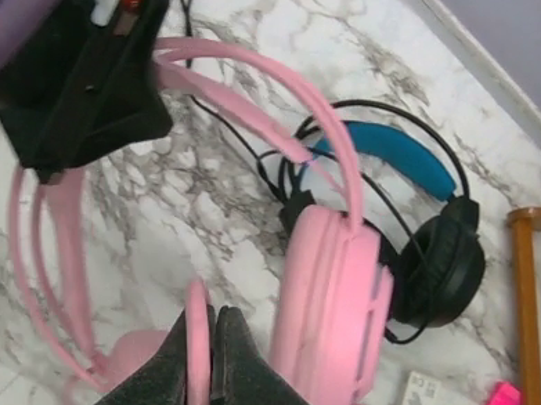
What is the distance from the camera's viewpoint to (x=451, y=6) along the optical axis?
2.304ft

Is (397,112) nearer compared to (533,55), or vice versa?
(397,112)

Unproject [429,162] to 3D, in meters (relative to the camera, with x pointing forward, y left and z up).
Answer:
(0.587, -0.152, 0.038)

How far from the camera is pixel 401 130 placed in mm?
639

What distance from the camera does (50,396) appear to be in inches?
18.65

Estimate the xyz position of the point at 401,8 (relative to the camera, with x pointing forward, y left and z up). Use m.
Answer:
(0.690, -0.145, 0.215)

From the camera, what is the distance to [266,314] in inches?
21.26

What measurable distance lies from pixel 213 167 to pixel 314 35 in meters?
0.191

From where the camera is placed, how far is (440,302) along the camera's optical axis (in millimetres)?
493

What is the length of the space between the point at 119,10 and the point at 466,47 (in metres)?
0.562

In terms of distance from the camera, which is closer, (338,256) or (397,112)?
(338,256)

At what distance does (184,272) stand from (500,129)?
0.382m

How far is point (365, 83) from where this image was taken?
646mm

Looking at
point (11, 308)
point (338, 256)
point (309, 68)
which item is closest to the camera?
point (338, 256)

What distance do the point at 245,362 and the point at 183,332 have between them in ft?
0.074

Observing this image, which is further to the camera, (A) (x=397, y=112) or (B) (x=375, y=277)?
(A) (x=397, y=112)

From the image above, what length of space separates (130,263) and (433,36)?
420 millimetres

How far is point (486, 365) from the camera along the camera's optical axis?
1.895 ft

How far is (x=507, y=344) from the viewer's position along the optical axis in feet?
1.937

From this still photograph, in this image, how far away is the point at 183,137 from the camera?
22.65 inches

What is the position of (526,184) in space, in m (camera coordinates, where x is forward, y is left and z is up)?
(0.656, -0.273, 0.018)

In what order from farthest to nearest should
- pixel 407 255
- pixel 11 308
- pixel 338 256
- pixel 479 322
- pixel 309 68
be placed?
pixel 309 68 > pixel 479 322 > pixel 407 255 > pixel 11 308 > pixel 338 256

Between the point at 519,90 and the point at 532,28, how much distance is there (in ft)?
0.246
